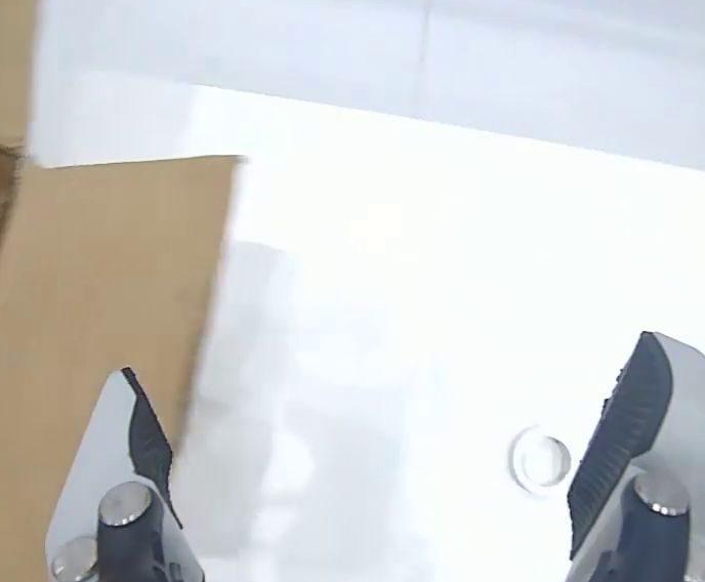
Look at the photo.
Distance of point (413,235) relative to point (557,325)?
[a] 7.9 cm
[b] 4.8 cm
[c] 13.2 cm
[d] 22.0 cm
c

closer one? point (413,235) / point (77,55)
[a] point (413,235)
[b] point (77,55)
a

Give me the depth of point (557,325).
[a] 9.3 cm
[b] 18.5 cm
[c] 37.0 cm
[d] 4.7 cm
c

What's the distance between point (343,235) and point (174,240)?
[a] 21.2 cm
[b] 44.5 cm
a

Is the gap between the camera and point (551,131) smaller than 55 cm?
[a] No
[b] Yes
a

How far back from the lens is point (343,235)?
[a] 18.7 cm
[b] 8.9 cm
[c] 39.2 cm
c

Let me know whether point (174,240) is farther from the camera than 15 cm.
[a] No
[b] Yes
b

